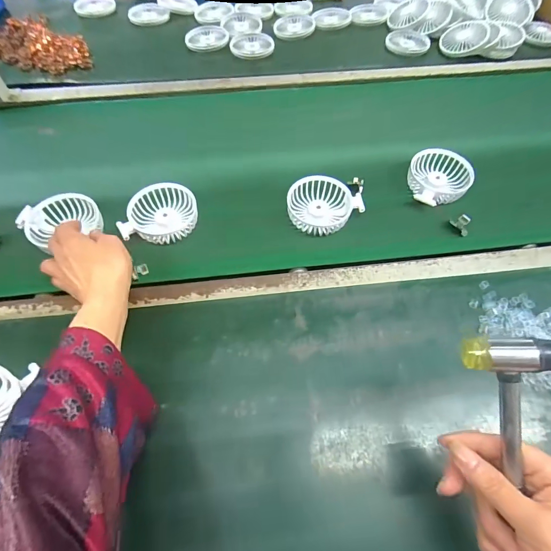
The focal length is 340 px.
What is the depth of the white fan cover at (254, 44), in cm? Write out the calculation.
Edges: (229, 47), (274, 46)
Actual span ≈ 9.1 cm
Span in pixels = √((274 − 229)² + (47 − 46)²) = 45 px
Depth = focal length × actual span ÷ span in pixels = 340 × 9.1 ÷ 45 = 68.8 cm
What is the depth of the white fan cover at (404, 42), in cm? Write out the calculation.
Edges: (384, 41), (430, 44)
Actual span ≈ 9.5 cm
Span in pixels = √((430 − 384)² + (44 − 41)²) = 46 px
Depth = focal length × actual span ÷ span in pixels = 340 × 9.5 ÷ 46 = 70.2 cm
